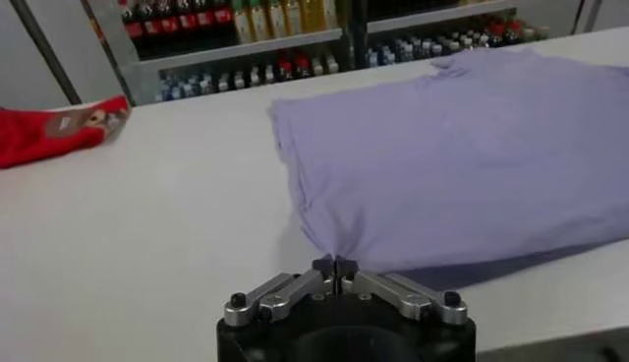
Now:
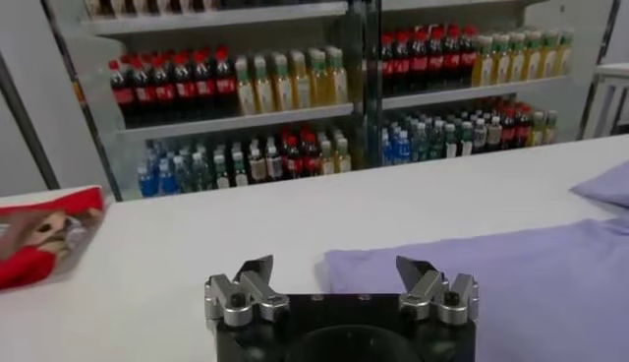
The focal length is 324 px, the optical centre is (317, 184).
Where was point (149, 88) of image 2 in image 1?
[156, 21]
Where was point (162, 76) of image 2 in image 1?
[166, 8]
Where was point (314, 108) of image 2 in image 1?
[305, 34]
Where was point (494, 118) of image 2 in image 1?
[483, 37]
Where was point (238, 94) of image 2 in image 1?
[235, 24]
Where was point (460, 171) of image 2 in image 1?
[388, 74]
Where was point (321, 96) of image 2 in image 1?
[312, 22]
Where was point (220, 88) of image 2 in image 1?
[218, 18]
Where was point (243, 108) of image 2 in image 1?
[240, 37]
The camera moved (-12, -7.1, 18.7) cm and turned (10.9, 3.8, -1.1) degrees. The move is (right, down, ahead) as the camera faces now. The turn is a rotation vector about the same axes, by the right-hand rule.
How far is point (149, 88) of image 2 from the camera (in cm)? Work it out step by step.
Match in image 1: (156, 21)
Lens distortion: small
With the camera's turn undone = (156, 21) rotated by (-10.9, -3.8, 1.1) degrees = (144, 85)
Parallax in x = 144 − 149 = -5 px, too small to triangulate
Depth ≈ 109.4 cm
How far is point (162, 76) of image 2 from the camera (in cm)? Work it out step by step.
Match in image 1: (166, 8)
Lens distortion: small
With the camera's turn undone = (166, 8) rotated by (-10.9, -3.8, 1.1) degrees = (155, 74)
Parallax in x = 155 − 162 = -7 px, too small to triangulate
Depth ≈ 109.1 cm
